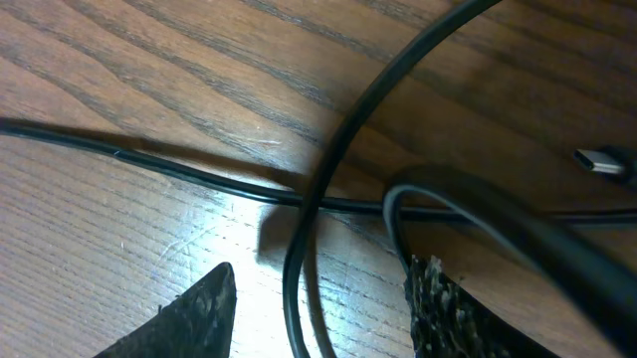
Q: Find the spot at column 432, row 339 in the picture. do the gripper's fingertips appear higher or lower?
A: higher
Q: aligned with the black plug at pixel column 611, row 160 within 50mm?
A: nope
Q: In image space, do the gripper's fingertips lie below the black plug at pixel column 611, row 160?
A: yep
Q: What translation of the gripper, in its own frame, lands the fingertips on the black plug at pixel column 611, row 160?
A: 78mm right, then 40mm up, then 7mm forward
